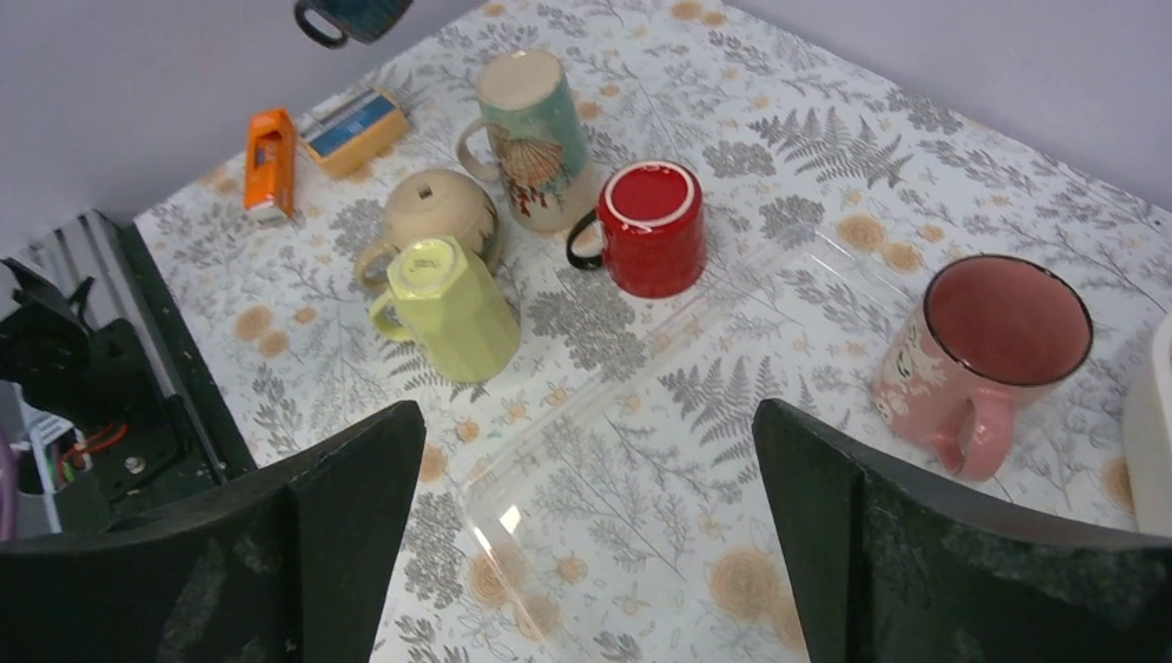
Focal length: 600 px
### Does the red mug located at (x=648, y=213) measure less than 0.07 m in width?
no

### right or left: where does the red mug located at (x=648, y=213) have to go to get to the beige mug located at (x=441, y=206)?
left

